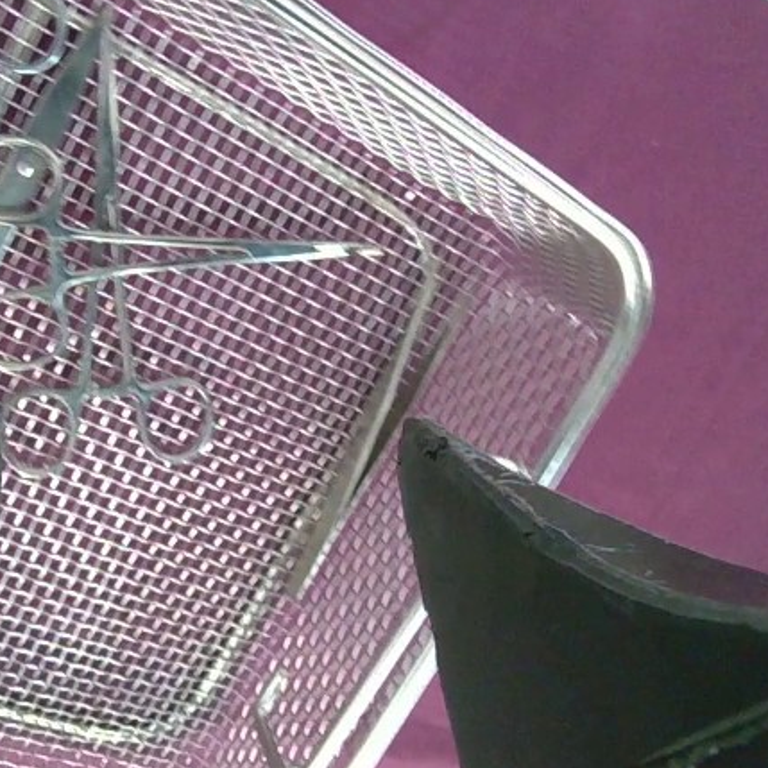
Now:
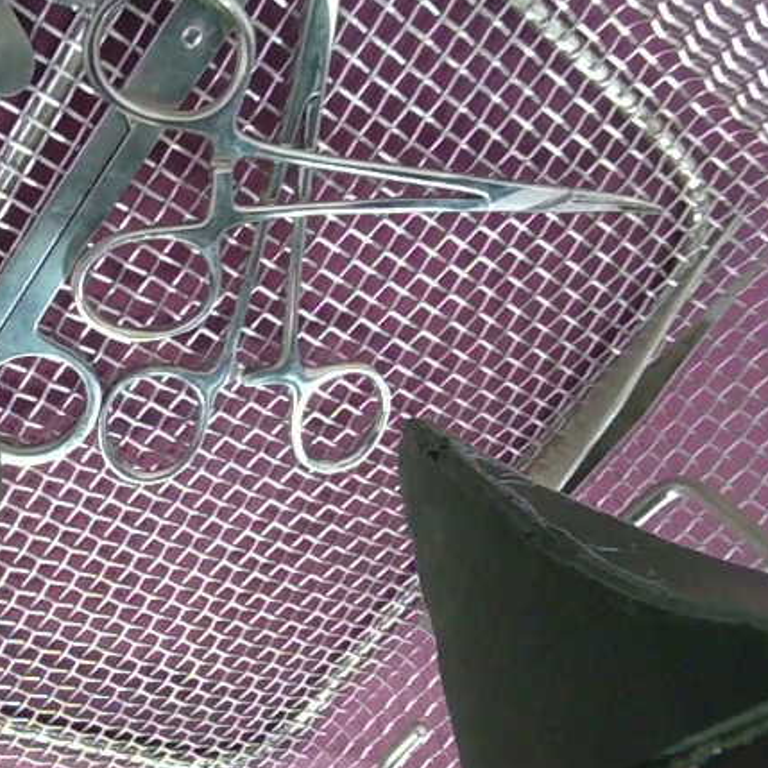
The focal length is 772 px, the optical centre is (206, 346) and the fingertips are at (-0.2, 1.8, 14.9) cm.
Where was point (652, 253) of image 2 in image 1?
[394, 283]
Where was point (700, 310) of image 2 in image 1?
[444, 320]
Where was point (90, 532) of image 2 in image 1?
[4, 521]
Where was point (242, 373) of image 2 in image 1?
[98, 390]
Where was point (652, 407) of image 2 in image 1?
[420, 395]
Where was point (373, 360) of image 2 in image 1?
[197, 376]
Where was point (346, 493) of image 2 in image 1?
[197, 481]
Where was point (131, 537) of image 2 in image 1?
[36, 525]
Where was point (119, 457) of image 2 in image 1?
[18, 460]
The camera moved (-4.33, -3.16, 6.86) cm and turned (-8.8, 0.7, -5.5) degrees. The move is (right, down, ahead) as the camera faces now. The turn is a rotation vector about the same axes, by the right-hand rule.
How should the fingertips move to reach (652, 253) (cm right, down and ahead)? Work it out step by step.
Same point in image 1: (394, 283)
Lens distortion: small
With the camera's turn undone = (394, 283) rotated by (8.8, -0.7, 5.5) degrees = (399, 180)
Parallax in x = 399 - 652 = -253 px
Pixels from centre = 399 - 206 = 193 px
Depth = (focal length × move right - pixels from centre × move ahead) / parallax = (772 × (-4.33) - 193 × 6.86) / (-253) = (-3342.76 - 1323.98) / (-253) = -4666.74 / (-253) = 18.4 cm
Right of the camera = (x - centre x) × depth / focal length = (652 - 206) × 18.4 / 772 = 10.6 cm
Down from the camera = (y - centre y) × depth / focal length = (253 - 346) × 18.4 / 772 = -2.2 cm
Offset = (right, down, depth) - fingertips = (10.6, -2.2, 18.4) - (-0.2, 1.8, 14.9) = (10.8, -4.0, 3.5) cm
Between the fingers? no
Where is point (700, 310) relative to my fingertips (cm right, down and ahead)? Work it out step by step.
Same point in image 1: (444, 320)
Lens distortion: small
With the camera's turn undone = (444, 320) rotated by (8.8, -0.7, 5.5) degrees = (444, 223)
Parallax in x = 444 - 700 = -256 px
Pixels from centre = 444 - 206 = 238 px
Depth = (focal length × move right - pixels from centre × move ahead) / parallax = (772 × (-4.33) - 238 × 6.86) / (-256) = (-3342.76 - 1632.68) / (-256) = -4975.44 / (-256) = 19.4 cm
Right of the camera ≈ 12.6 cm
Down from the camera ≈ -0.9 cm
Offset = (right, down, depth) - fingertips = (12.6, -0.9, 19.4) - (-0.2, 1.8, 14.9) = (12.8, -2.7, 4.5) cm
Between the fingers? no
